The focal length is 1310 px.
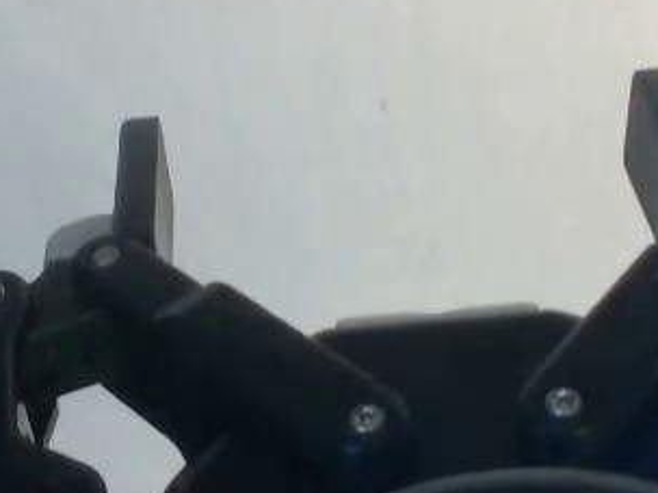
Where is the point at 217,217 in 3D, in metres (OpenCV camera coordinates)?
(-0.048, -0.013, 0.561)

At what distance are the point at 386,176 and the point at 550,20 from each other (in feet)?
0.30

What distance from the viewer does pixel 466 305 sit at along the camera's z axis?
599 millimetres

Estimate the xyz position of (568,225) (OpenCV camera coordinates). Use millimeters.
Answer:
(103, -9, 579)

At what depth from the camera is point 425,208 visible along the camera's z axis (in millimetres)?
568

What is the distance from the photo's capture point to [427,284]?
0.59 m

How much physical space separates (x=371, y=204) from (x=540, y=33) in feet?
0.33

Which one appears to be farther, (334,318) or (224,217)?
(334,318)

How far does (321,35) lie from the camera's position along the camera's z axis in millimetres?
513

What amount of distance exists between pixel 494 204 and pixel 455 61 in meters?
0.07

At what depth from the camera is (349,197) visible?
0.56 metres

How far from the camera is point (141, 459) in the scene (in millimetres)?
647

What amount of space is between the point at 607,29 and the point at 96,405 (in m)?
0.29

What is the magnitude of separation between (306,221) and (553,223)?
10.7 cm

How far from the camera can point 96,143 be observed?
53.4 cm

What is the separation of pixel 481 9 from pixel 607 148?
8.6cm

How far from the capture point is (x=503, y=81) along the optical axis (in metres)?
0.53

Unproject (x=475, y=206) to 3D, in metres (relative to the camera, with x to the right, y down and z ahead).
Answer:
(0.062, -0.017, 0.569)

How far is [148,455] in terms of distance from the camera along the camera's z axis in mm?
645
